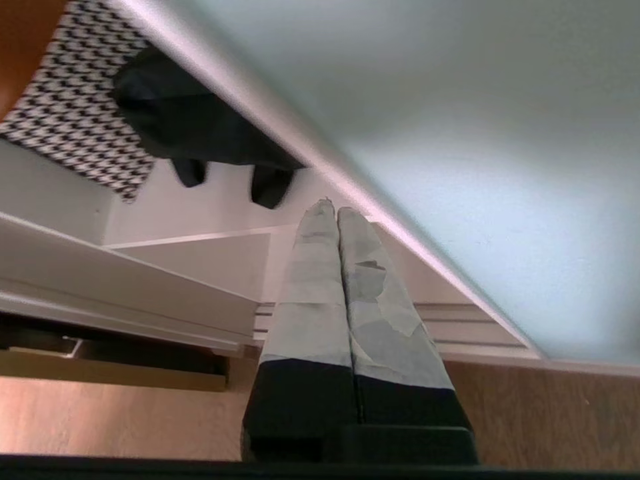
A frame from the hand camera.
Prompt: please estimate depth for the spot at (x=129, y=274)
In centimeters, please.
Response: The depth is 76.7 centimeters.

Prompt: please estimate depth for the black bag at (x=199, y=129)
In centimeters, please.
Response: The depth is 52.6 centimeters.

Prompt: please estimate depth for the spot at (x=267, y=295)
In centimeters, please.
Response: The depth is 106.3 centimeters.

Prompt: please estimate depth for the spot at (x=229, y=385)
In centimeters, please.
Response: The depth is 112.1 centimeters.

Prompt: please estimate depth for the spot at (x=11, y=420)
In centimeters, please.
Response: The depth is 156.4 centimeters.

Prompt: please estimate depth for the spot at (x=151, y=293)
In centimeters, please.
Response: The depth is 81.1 centimeters.

